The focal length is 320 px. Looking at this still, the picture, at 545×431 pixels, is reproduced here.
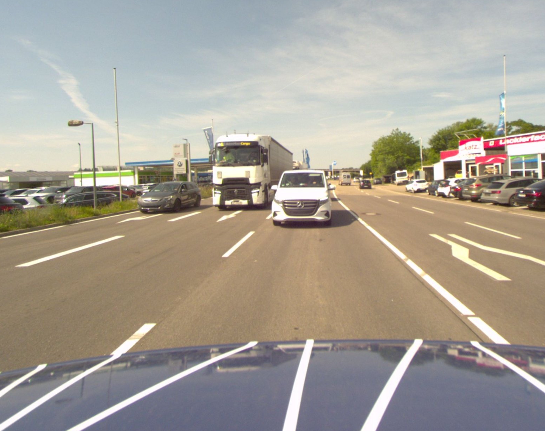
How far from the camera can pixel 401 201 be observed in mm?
20588

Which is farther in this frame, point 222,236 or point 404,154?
point 404,154

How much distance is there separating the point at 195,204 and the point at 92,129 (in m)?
5.96

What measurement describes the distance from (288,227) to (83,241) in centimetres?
601

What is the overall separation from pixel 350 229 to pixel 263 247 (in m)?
3.15

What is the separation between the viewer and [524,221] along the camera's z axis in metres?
10.4

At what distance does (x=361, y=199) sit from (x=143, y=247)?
16139 mm

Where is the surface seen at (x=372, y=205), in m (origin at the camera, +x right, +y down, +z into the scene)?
(5.79, -0.57, 17.71)

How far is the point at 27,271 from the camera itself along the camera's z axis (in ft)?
22.7

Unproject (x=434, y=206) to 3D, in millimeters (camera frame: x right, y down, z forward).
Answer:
(8912, -476, 16605)

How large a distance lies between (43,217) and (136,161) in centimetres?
5320

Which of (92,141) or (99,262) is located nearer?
(99,262)

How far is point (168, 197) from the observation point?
15801 millimetres

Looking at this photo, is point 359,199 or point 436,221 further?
point 359,199

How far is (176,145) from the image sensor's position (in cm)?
2809

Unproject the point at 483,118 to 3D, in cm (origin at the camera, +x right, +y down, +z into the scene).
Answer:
(3663, -1645, 4977)

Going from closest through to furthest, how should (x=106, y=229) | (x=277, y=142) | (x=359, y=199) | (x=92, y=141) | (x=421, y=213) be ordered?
(x=106, y=229)
(x=421, y=213)
(x=92, y=141)
(x=277, y=142)
(x=359, y=199)

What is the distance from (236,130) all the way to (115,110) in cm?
2395

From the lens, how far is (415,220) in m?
11.5

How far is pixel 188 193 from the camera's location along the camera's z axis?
17.1 meters

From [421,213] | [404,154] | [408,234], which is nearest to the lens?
[408,234]

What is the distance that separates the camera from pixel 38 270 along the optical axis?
702 centimetres

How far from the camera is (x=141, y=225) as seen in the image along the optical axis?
12.9 metres
